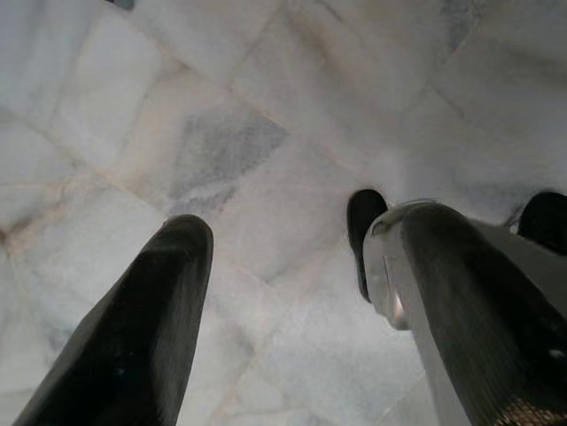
So how far away from us is the spot at column 313, row 356 in this picture? Write numbers in words. Six hundred forty-seven millimetres.
Tell me the distance from the viewpoint to the spot at column 238, row 142. Write numbers in words. Six hundred twenty-eight millimetres.
quick q: the spot at column 481, row 252 farther from cam than the spot at column 277, row 264? Yes or no? No.
What distance is the spot at column 204, row 39 from the camera at? Write numbers in words. Six hundred twenty-five millimetres.
how far away is the spot at column 277, row 264 from the spot at column 177, row 59
Write numbers in words. Four hundred three millimetres.
What distance is the spot at column 135, row 201 from the camera at? Write numbers in words. Six hundred sixty-one millimetres.
